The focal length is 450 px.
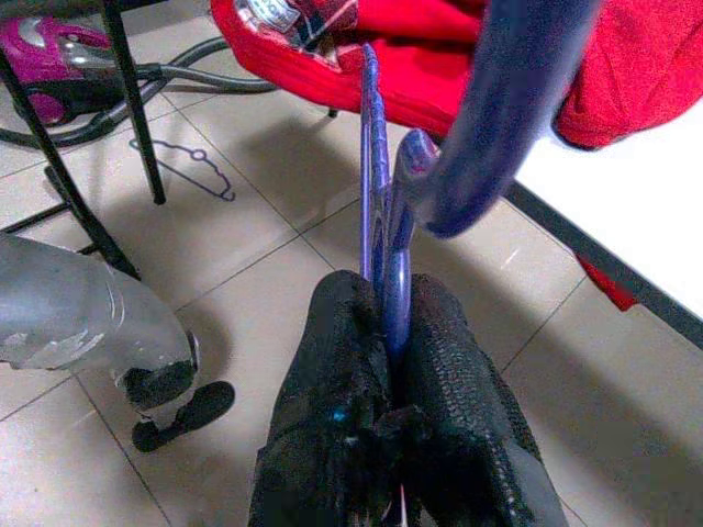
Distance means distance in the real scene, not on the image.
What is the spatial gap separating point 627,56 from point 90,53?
1.264 meters

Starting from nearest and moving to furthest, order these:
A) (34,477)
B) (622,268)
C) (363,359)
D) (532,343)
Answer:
(363,359) → (622,268) → (34,477) → (532,343)

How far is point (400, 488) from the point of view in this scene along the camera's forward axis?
2.42 inches

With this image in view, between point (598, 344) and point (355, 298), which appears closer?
point (355, 298)

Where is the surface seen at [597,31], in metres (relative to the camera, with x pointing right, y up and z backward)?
(0.144, 0.131, -0.253)

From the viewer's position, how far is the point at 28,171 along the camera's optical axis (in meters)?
1.079

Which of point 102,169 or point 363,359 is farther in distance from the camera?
point 102,169

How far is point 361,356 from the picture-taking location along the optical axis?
0.211ft

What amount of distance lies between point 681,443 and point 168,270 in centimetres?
109.3

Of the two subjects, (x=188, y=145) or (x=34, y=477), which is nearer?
(x=34, y=477)

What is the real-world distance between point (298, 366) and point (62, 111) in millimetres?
1369

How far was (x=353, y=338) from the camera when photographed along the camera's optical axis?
6.7 centimetres

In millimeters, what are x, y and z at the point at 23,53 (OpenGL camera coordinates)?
(-769, 487, -1052)

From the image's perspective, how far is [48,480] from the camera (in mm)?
711

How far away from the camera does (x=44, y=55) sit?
3.520 feet

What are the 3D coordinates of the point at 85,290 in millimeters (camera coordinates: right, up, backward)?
(-214, -26, -360)

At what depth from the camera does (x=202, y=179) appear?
1.076m

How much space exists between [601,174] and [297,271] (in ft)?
2.466

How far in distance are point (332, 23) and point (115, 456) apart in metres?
0.768

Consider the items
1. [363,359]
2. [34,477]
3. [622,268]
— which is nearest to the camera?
[363,359]

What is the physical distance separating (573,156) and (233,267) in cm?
78.5

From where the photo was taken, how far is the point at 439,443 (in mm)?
58

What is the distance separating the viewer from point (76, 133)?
3.702 feet
